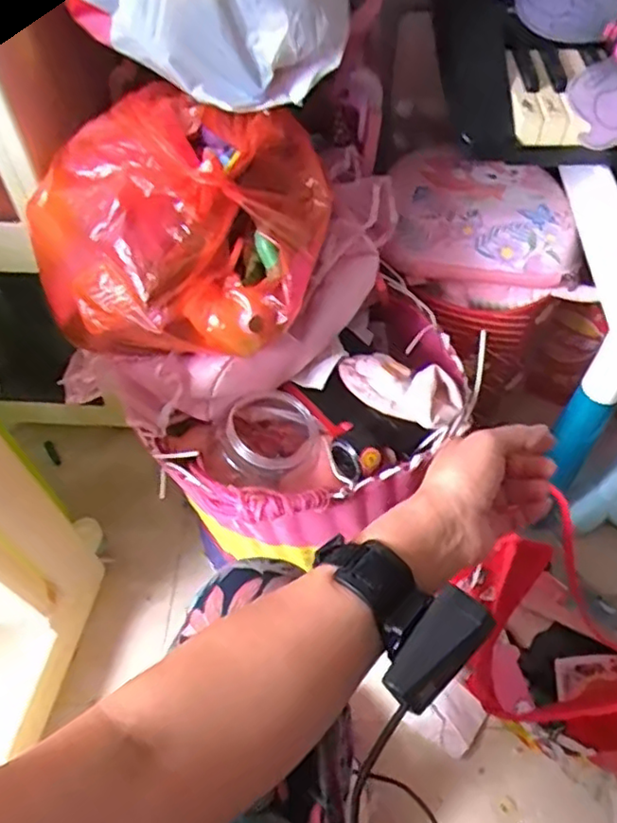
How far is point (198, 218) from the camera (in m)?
0.53
